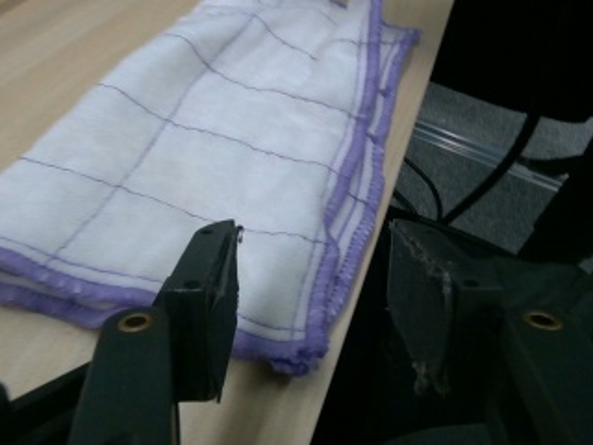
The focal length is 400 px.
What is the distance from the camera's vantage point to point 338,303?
0.492 feet

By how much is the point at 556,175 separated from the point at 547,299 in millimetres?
1061

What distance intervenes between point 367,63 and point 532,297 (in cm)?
20.5

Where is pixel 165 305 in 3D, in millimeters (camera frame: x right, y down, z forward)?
(-23, 15, 71)

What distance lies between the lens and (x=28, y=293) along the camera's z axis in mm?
130

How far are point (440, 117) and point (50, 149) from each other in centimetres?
129.7

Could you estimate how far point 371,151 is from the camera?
20.3 cm

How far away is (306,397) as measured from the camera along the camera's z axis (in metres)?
0.13

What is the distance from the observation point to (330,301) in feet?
0.49

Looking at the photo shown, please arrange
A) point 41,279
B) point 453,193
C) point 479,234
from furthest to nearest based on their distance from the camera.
1. point 453,193
2. point 479,234
3. point 41,279

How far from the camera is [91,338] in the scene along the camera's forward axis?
12.9 centimetres

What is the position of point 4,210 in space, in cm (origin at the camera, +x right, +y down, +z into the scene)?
(-9.7, -0.4, 13.0)

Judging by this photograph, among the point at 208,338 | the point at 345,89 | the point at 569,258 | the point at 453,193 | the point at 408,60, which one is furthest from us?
the point at 453,193

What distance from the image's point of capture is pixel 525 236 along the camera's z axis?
106.5 cm

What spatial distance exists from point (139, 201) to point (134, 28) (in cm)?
13.5

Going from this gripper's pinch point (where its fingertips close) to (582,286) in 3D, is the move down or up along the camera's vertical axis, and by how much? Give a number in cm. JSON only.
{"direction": "down", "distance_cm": 4.0}

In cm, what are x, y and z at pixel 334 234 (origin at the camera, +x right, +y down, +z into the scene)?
(1.5, 0.5, 16.6)

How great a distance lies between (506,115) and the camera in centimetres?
135.8

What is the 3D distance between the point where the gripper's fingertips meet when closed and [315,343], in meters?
0.04

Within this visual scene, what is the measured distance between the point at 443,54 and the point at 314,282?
113.4 centimetres

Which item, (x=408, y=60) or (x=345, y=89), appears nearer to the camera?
(x=345, y=89)

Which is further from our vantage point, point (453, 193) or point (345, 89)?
point (453, 193)

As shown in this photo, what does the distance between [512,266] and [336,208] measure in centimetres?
21.7

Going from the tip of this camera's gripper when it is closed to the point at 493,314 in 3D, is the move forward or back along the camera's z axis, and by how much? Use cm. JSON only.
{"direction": "back", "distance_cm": 4.4}

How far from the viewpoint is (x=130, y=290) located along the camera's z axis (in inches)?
5.23

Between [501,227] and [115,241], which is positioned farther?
[501,227]

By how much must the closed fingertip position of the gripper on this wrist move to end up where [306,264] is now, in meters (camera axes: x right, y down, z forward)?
(-0.002, 0.008, 0.035)
